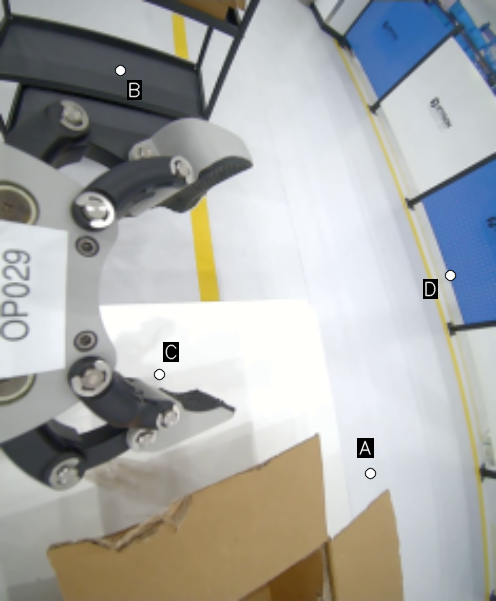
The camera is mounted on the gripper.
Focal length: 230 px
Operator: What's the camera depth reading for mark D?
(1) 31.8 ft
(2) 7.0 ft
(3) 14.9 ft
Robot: 2
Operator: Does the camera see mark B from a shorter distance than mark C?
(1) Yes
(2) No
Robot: 2
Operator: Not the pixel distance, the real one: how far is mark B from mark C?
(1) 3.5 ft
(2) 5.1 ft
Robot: 1
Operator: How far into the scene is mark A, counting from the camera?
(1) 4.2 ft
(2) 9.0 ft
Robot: 1
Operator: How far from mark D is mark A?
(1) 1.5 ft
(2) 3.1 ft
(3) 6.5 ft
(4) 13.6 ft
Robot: 3
